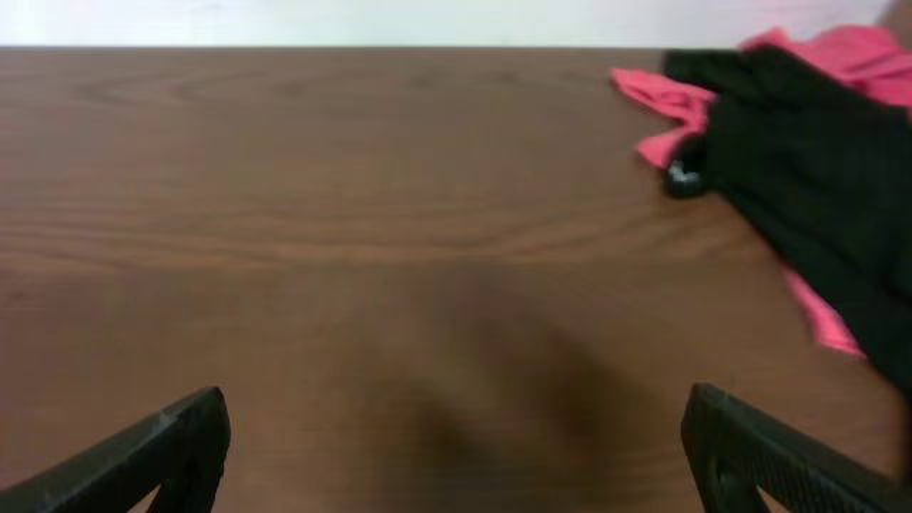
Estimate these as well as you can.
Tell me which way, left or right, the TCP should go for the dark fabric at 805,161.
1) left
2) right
2
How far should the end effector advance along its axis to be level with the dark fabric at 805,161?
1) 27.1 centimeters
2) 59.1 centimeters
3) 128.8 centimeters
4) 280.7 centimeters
1
